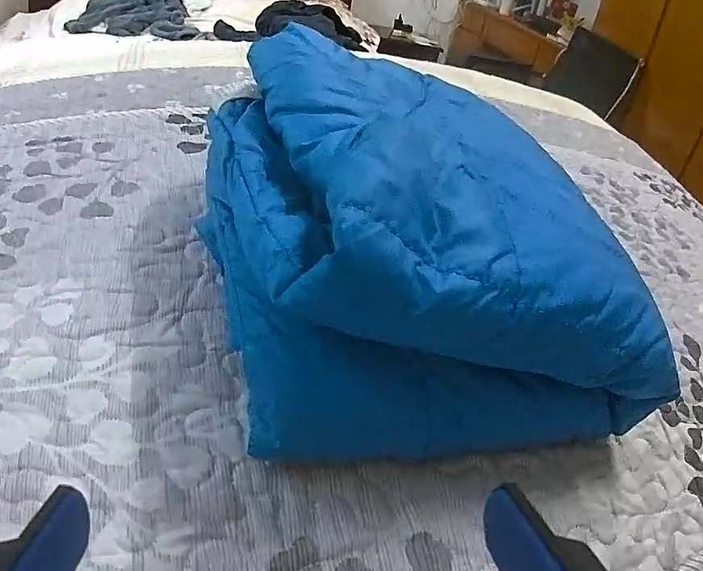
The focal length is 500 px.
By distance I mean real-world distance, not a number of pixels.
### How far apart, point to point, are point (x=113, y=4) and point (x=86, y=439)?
228.0 centimetres

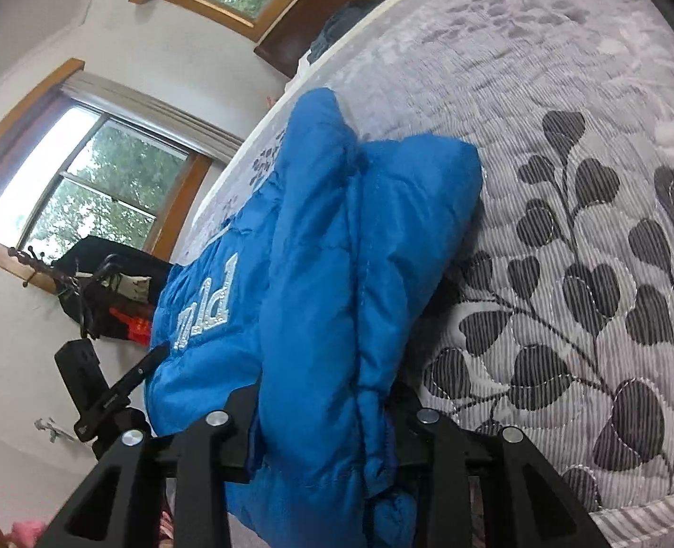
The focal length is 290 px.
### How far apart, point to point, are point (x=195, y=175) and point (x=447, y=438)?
244.7 centimetres

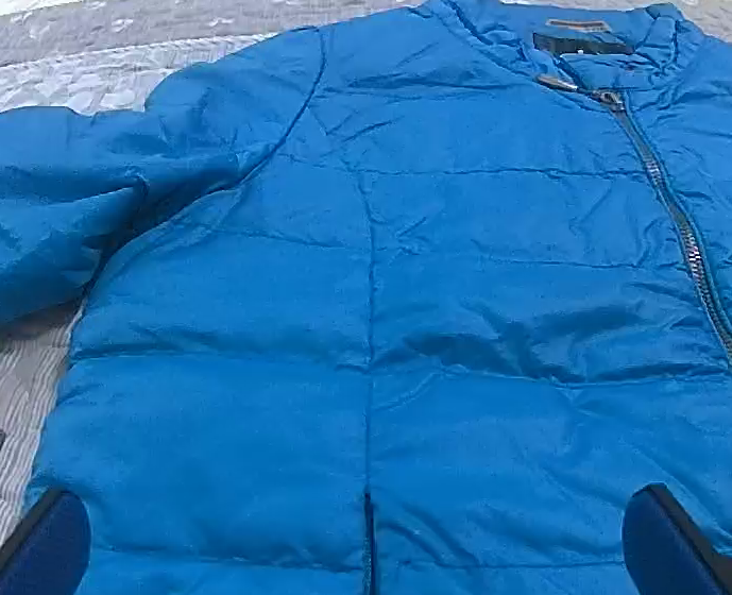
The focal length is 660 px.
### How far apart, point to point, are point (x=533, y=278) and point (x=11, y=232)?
18.6 centimetres

